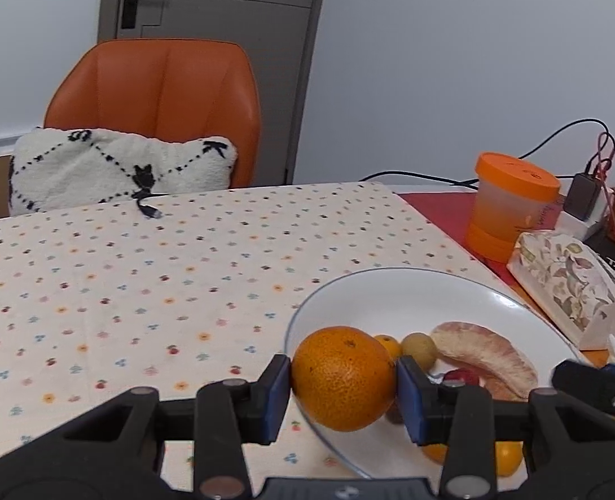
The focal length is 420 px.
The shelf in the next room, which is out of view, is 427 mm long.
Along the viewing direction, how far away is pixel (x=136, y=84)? About 0.799 m.
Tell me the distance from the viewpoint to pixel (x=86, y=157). About 0.695 m.
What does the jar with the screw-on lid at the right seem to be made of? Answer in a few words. Translucent plastic
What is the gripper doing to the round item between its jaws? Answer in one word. Grasping
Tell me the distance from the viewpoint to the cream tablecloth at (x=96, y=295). About 0.303 m.
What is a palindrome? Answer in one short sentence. A palindrome is a word or phrase that reads the same forwards and backwards.
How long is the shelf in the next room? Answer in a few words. 427 mm
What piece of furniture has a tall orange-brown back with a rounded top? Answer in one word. Chair
